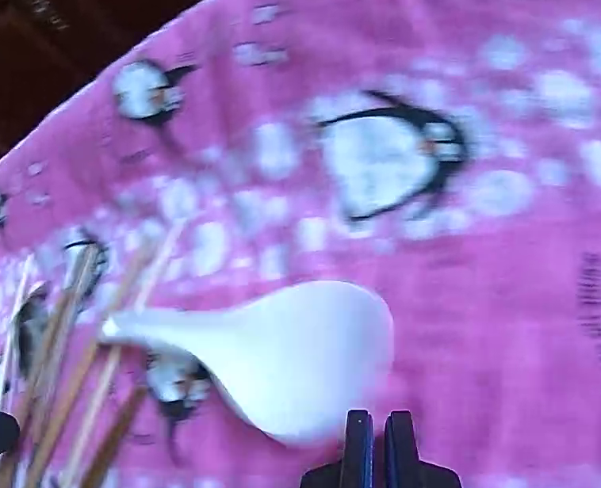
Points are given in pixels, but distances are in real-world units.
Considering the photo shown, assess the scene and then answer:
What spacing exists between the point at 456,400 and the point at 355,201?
7.8 cm

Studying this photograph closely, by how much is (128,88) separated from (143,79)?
0.037 ft

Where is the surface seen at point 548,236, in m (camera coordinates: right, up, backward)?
(0.069, 0.003, -0.125)

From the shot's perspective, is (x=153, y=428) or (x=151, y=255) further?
(x=151, y=255)

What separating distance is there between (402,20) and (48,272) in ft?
0.843

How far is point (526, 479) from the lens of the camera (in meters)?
0.096

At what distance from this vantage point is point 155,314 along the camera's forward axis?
0.657 ft

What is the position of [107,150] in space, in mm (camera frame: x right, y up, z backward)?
(-106, 53, -249)

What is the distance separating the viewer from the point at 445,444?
112 mm

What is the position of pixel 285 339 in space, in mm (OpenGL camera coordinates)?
(-5, -31, -157)

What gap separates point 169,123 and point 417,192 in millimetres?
130

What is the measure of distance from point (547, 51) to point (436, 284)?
0.086 metres

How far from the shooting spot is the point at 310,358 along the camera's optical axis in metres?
0.149

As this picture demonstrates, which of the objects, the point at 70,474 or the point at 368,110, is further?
the point at 70,474

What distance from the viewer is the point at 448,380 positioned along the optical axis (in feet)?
0.397

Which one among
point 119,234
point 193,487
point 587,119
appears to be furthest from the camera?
point 119,234

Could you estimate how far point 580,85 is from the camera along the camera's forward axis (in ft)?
0.426

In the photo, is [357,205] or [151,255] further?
[151,255]

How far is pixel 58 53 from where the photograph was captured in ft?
2.756

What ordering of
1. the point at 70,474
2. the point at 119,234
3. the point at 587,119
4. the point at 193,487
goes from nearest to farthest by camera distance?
the point at 587,119 → the point at 193,487 → the point at 70,474 → the point at 119,234

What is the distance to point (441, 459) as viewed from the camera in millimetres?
111

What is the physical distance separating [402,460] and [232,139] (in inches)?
6.10

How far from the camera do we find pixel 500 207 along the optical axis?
0.137m
